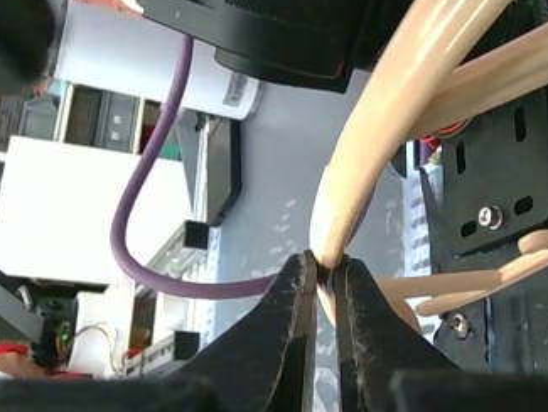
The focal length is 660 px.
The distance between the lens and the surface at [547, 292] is 25cm.
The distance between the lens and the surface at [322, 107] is 48cm.
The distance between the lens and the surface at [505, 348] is 26cm.
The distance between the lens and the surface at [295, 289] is 12cm.
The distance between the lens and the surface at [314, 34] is 23cm.
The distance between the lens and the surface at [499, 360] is 26cm.
